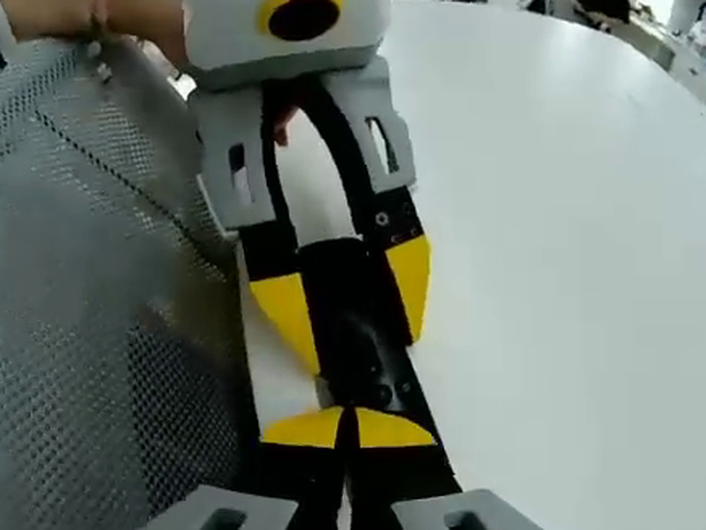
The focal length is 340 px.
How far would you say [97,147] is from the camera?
13.7cm

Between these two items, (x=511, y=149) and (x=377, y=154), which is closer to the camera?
(x=377, y=154)

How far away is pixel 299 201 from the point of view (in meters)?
0.213

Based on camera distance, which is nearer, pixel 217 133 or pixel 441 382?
pixel 217 133

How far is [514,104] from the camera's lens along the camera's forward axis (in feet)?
0.978

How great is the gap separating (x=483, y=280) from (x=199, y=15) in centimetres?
18.0

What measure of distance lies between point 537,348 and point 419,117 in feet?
0.692

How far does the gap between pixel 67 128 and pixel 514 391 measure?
260 mm

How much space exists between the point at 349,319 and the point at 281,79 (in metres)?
0.113

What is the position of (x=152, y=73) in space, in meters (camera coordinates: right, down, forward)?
(-0.140, -0.131, 0.179)

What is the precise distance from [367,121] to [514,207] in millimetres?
130

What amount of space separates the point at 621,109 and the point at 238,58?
1.617 ft

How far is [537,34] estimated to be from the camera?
490 millimetres

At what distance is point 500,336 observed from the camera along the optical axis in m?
0.162

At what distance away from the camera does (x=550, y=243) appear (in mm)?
196

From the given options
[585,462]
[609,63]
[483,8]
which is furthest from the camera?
[483,8]

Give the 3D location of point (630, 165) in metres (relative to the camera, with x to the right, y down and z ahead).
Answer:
(0.285, -0.094, 0.251)

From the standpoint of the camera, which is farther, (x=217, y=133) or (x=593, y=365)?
(x=593, y=365)

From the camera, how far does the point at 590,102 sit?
0.323 meters

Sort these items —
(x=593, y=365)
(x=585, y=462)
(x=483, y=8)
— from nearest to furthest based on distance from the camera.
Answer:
(x=585, y=462)
(x=593, y=365)
(x=483, y=8)

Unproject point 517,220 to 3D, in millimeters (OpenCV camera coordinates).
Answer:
(109, -28, 206)

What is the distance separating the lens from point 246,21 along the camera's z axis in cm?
8.0

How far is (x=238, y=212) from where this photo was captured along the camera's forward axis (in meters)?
0.132
